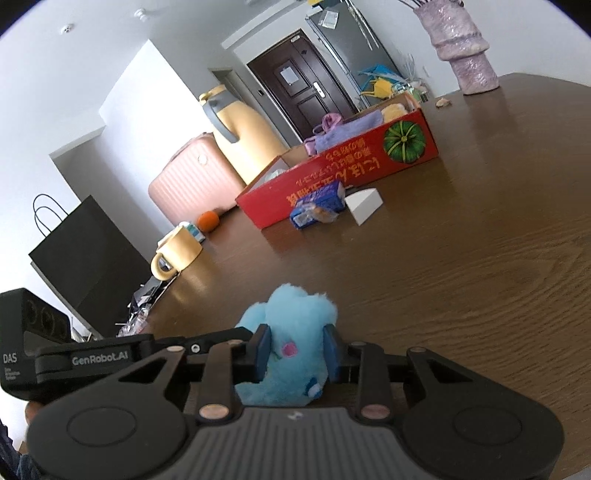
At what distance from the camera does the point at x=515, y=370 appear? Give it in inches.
About 3.8in from the camera.

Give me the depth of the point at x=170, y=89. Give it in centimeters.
Estimated at 237.9cm.

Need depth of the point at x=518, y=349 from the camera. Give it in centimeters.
Looks like 10.4cm.

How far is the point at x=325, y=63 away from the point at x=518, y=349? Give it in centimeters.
They're about 496.6cm apart.

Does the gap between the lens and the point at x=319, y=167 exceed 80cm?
No

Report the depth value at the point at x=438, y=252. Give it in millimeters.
194mm, roughly.

